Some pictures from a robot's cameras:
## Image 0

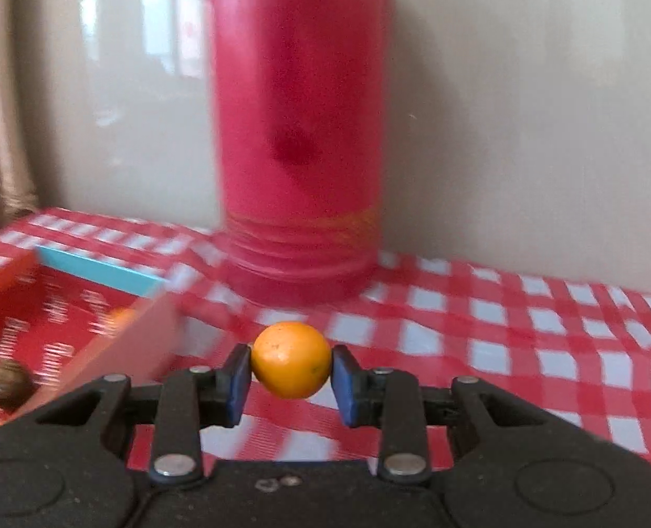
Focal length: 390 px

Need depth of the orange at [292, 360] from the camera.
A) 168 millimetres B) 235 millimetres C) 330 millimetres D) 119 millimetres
D) 119 millimetres
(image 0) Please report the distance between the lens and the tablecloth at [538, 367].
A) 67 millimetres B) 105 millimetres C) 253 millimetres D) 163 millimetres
C) 253 millimetres
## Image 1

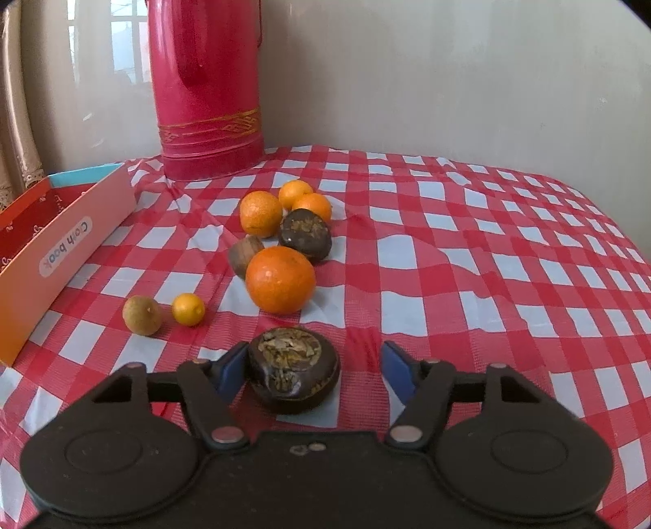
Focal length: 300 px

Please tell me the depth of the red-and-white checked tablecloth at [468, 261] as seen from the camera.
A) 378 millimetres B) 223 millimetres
B) 223 millimetres
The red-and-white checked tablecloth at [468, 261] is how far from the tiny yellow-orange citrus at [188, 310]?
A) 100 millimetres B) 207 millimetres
B) 207 millimetres
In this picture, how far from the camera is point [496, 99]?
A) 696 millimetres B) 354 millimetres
B) 354 millimetres
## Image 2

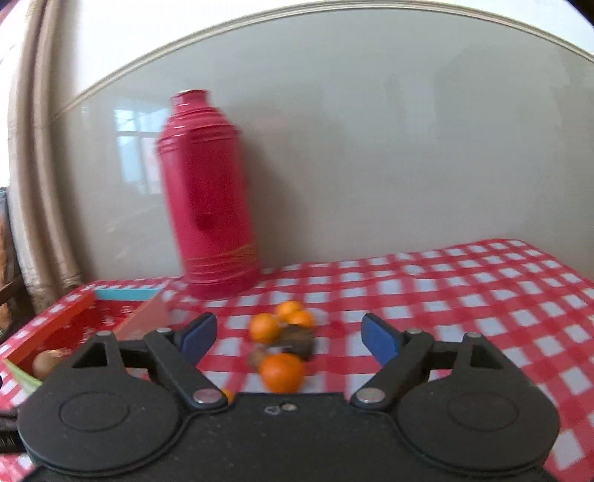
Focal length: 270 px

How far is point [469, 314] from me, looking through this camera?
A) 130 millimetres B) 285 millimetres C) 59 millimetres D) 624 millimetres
B) 285 millimetres
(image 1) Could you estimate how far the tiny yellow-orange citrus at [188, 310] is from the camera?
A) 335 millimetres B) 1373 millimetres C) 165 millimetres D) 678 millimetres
C) 165 millimetres
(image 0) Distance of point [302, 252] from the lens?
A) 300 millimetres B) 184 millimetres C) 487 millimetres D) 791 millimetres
A) 300 millimetres
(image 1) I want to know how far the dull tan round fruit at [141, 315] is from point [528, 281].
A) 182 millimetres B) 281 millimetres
B) 281 millimetres
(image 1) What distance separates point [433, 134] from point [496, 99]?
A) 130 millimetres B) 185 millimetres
A) 130 millimetres
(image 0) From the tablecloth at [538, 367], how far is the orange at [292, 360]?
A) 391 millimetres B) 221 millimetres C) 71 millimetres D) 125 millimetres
B) 221 millimetres
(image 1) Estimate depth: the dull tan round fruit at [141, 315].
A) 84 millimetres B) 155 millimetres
B) 155 millimetres
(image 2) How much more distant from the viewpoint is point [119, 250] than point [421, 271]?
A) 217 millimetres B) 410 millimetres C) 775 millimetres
A) 217 millimetres
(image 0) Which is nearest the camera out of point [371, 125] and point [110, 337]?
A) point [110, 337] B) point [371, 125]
A) point [110, 337]
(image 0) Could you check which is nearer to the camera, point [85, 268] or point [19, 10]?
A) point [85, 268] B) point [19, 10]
A) point [85, 268]
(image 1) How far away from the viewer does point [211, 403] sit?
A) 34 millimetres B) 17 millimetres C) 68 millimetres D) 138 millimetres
C) 68 millimetres
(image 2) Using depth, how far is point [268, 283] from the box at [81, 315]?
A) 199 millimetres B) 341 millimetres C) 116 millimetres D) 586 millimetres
B) 341 millimetres
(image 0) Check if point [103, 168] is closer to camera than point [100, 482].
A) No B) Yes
A) No
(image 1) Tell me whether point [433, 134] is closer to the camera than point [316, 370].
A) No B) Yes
A) No
